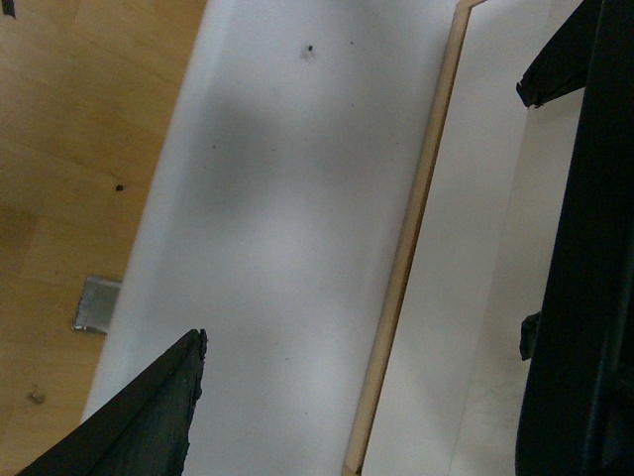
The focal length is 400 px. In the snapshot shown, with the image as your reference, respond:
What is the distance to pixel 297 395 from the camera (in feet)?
0.772

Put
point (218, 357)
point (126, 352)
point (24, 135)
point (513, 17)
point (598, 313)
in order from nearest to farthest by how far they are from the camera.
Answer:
point (598, 313) < point (126, 352) < point (218, 357) < point (513, 17) < point (24, 135)

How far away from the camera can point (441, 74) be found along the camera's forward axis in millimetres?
289

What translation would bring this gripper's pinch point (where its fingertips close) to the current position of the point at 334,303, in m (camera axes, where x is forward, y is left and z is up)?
(0.147, -0.003, -0.016)

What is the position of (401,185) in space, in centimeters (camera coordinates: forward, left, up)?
(27.4, -5.8, 4.0)

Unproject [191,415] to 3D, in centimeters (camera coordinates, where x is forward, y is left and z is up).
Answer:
(9.4, 3.0, -4.1)

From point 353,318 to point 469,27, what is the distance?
0.220 metres

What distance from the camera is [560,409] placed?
2.94 inches

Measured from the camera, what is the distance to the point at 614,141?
0.239 ft

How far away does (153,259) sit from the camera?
0.188 metres

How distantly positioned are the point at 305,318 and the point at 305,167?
0.296 feet

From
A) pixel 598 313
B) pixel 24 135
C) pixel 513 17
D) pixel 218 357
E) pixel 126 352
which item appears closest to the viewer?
pixel 598 313

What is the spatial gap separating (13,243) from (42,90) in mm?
308

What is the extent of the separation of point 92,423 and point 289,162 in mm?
178

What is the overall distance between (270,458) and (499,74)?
0.267m

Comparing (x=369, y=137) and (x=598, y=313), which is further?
(x=369, y=137)

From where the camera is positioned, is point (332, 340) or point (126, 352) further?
point (332, 340)

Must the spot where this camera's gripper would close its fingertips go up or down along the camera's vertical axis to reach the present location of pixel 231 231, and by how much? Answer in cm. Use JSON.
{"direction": "up", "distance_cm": 2.8}

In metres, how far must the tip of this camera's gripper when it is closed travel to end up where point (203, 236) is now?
0.124

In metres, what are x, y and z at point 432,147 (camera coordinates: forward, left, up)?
(0.275, -0.080, 0.067)

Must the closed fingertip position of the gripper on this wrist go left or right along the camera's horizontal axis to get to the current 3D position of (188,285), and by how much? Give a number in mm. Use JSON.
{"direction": "left", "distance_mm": 73}

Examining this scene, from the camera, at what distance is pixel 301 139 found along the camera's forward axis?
0.758ft

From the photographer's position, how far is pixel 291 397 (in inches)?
9.18

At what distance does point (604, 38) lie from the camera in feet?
0.261

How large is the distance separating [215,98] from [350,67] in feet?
0.306

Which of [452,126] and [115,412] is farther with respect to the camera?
[452,126]

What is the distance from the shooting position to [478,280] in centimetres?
21.2
